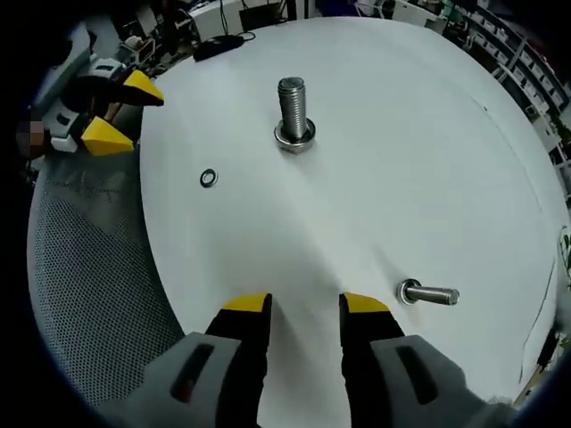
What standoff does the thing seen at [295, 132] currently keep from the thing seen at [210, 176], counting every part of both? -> approx. 6.4 cm
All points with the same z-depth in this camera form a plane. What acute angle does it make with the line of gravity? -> approx. 72 degrees
